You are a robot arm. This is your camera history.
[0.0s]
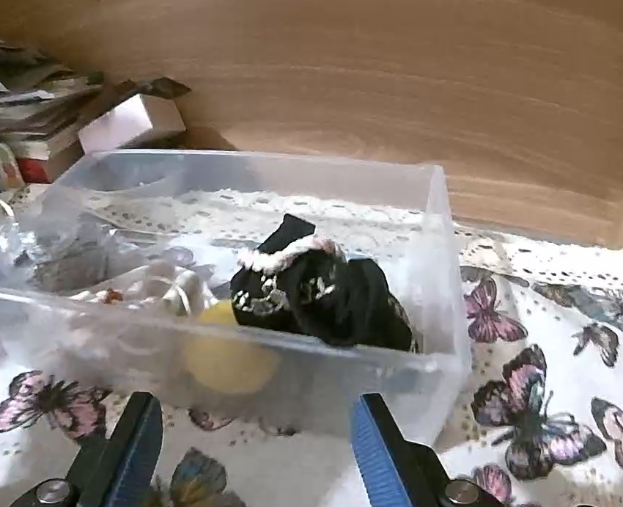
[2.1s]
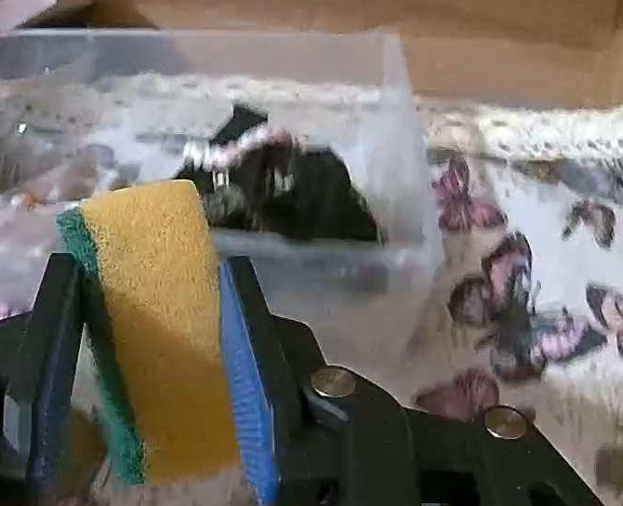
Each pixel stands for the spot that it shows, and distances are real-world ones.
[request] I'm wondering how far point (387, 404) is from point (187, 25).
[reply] About 404mm, straight-line.
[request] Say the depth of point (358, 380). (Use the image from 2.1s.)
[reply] Estimated at 89mm.
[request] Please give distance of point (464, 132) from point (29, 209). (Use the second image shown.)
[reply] Estimated: 272mm.
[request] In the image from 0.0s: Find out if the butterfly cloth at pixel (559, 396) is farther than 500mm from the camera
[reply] no
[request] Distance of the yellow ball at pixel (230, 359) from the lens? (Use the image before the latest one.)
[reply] I'd say 182mm.
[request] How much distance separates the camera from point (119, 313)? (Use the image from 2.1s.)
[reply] I'd estimate 111mm.
